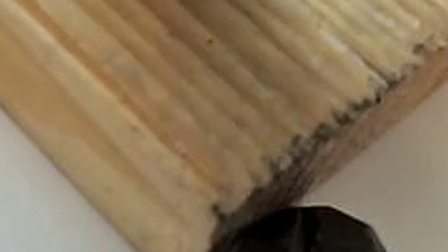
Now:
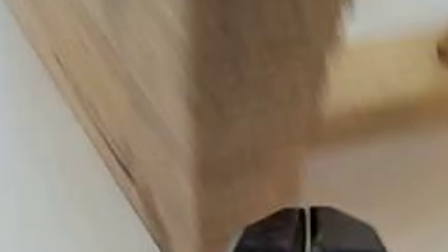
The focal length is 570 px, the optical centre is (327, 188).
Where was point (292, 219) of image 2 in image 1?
on the gripper
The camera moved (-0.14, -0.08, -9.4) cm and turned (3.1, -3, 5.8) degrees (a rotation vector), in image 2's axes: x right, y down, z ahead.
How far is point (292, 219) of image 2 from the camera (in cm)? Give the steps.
Match in image 1: it moves with the camera, so can't triangulate
Estimated depth ≈ 8.6 cm
